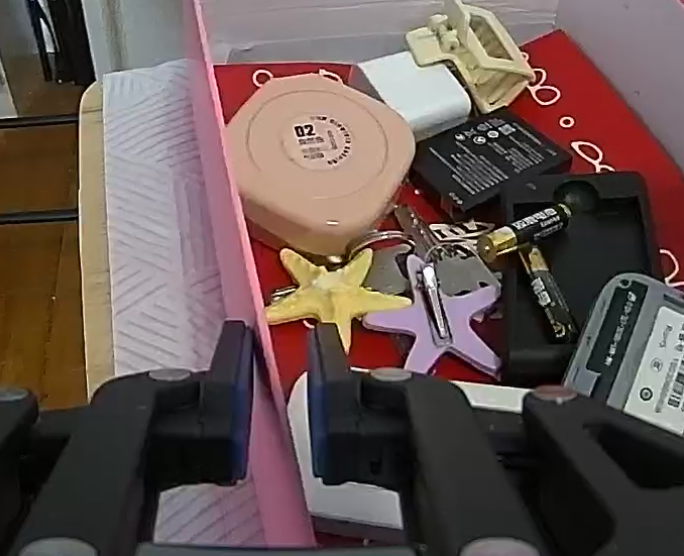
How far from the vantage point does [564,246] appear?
281 mm

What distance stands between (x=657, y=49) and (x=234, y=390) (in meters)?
0.28

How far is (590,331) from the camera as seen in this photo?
9.16 inches

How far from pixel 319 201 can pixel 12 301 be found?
0.90 metres

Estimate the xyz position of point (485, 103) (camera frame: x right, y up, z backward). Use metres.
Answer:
(0.067, 0.079, -0.339)

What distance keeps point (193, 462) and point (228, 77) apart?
0.865 feet

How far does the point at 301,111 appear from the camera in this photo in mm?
300

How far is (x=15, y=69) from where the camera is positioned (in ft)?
4.03

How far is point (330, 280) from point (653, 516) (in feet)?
0.69

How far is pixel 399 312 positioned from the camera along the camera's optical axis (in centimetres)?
27.1

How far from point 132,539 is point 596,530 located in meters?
0.05

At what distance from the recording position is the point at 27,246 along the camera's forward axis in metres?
1.10

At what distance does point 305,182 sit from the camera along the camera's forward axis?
0.928ft

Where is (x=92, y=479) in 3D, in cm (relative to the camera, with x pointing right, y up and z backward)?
(-2.5, -2.2, -7.4)

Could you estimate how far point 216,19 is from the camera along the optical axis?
33.3cm

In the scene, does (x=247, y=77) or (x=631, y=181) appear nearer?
(x=631, y=181)

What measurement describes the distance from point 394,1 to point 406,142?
92 mm

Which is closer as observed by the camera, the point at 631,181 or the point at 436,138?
the point at 631,181

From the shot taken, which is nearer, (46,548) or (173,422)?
(46,548)

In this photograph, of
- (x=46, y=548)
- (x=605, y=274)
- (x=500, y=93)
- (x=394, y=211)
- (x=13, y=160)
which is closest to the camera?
(x=46, y=548)

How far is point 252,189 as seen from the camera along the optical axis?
0.28 m

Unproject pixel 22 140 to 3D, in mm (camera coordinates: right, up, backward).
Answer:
(-560, 232, -1225)

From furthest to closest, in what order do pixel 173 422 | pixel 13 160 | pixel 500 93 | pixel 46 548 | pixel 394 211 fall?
pixel 13 160 > pixel 500 93 > pixel 394 211 > pixel 173 422 > pixel 46 548
